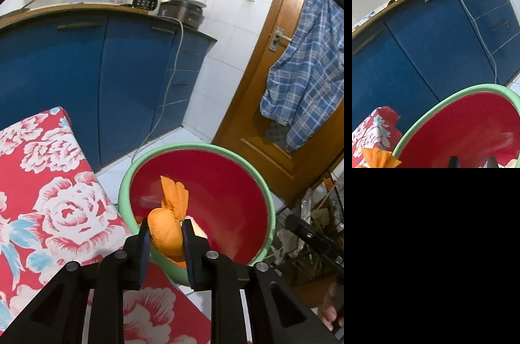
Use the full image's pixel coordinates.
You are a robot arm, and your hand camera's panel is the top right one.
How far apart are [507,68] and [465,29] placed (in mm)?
413

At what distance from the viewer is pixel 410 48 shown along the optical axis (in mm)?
725

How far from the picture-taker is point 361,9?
102.2 cm

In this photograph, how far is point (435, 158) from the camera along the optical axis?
33.8cm

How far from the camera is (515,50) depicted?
1027 millimetres

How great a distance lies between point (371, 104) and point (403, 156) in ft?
1.496

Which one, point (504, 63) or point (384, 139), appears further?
point (504, 63)

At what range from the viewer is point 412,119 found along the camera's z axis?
0.780 metres

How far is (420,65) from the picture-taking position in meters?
0.761

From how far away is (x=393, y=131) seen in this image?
440 millimetres

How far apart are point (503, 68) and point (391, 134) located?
832 mm

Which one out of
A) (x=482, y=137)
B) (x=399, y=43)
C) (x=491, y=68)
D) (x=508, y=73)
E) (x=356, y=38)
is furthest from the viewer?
(x=508, y=73)

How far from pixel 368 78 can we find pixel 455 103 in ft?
1.570

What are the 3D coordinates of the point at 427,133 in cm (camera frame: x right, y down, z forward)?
(-1.9, 10.0, 33.1)

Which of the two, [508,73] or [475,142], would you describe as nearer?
[475,142]

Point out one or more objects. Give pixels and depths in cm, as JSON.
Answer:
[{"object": "red floral cloth", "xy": [367, 129], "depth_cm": 42.1}]

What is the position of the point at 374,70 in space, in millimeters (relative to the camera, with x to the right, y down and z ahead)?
(-265, -66, 671)

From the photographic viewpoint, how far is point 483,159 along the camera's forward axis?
38.3cm
